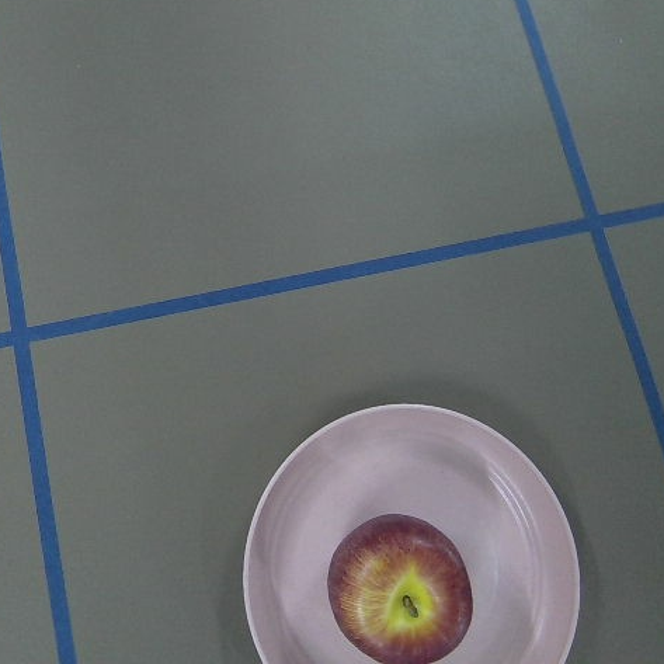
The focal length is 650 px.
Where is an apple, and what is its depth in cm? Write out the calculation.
Pixel: (397, 576)
Endpoints: (327, 588), (470, 588)
Apparent size = 470 - 327 = 143 px
Physical size ~ 7.5 cm
Distance = focal length * physical size / apparent size = 650 * 7.5 / 143 = 34.1 cm
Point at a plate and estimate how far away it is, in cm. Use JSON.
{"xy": [430, 463], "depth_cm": 41.9}
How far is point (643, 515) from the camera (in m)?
0.425
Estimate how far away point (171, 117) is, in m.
0.463
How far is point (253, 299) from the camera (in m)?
0.440
